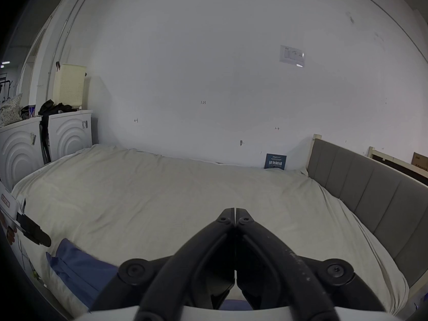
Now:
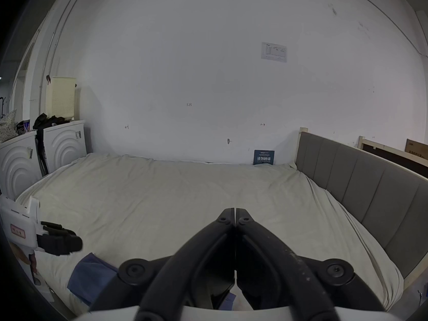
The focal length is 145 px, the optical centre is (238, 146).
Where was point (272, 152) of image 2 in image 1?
[284, 157]
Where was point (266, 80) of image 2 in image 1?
[283, 83]
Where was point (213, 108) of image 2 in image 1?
[228, 108]
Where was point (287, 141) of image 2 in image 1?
[299, 147]
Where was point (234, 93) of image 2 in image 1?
[250, 94]
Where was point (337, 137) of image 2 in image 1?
[348, 146]
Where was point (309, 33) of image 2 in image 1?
[327, 39]
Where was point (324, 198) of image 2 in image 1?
[337, 207]
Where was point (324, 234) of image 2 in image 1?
[338, 243]
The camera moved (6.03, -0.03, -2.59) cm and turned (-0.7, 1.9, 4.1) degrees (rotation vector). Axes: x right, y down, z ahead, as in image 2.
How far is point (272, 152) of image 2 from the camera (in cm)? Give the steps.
In image 1: (284, 157)
Lens distortion: small
Without the rotation = (284, 157) rotated by (0.7, -1.9, -4.1) degrees = (279, 152)
Disparity in x = 279 - 272 = 7 px, too small to triangulate
Depth by eye ≈ 122.8 cm
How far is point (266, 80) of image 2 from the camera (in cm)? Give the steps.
In image 1: (283, 83)
Lens distortion: too large to triangulate
Depth by eye ≈ 108.6 cm
